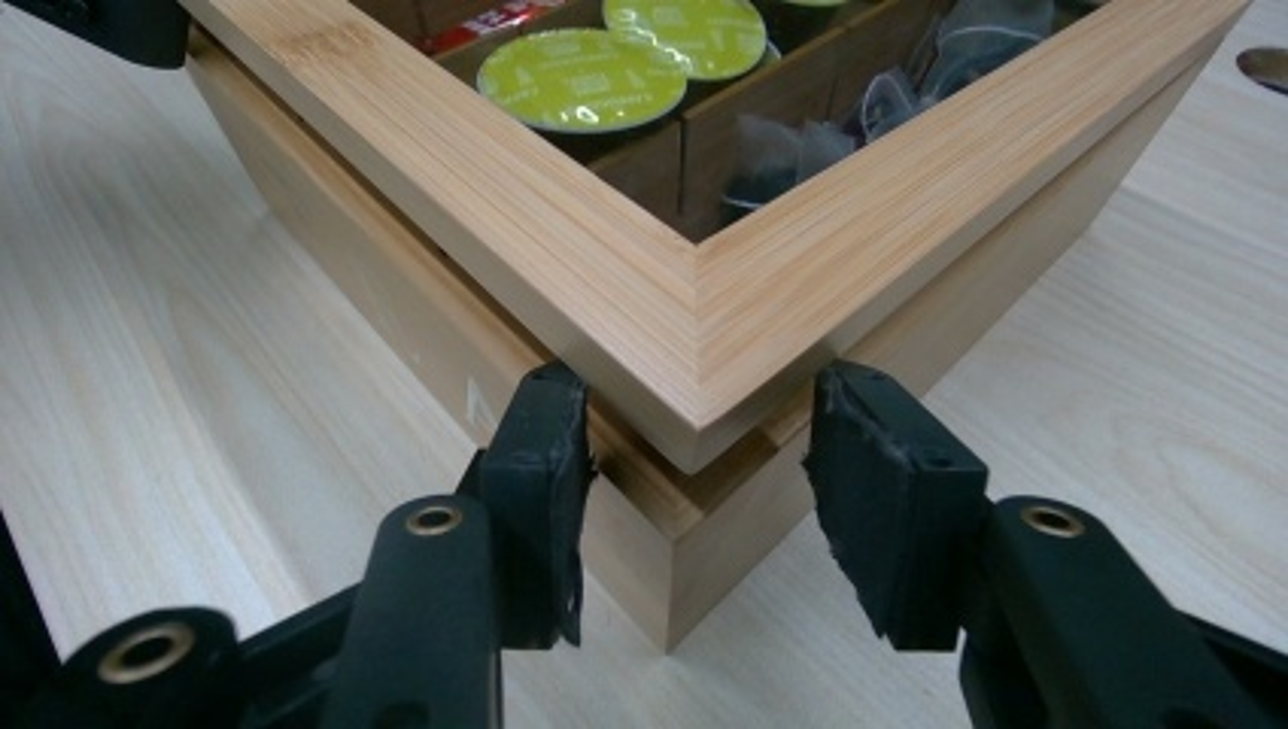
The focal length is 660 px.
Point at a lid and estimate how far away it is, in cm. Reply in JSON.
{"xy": [578, 83], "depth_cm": 16.5}
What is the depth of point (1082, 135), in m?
0.135
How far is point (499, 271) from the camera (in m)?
0.095
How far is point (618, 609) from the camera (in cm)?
16.8
